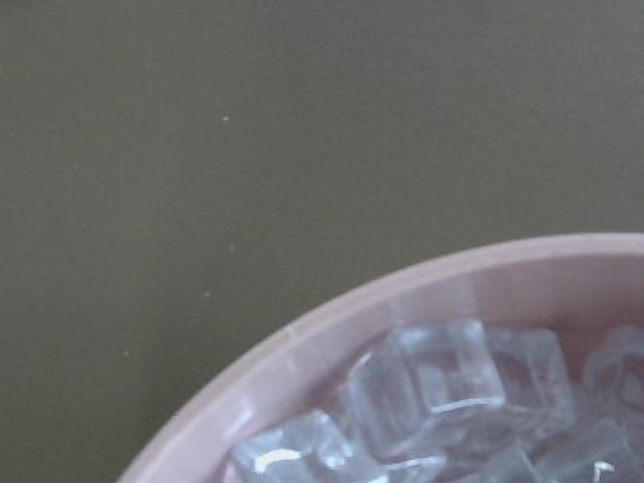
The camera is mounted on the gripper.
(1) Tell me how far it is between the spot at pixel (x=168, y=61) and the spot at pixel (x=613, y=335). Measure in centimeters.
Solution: 16.0 cm.
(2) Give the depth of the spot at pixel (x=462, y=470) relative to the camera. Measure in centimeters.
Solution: 16.3 cm.
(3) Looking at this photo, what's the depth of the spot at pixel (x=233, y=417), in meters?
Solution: 0.138 m.
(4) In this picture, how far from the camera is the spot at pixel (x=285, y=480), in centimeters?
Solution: 14.7 cm.
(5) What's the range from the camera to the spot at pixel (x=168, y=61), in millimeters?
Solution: 246 mm.
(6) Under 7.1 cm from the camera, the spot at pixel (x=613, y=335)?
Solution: No.
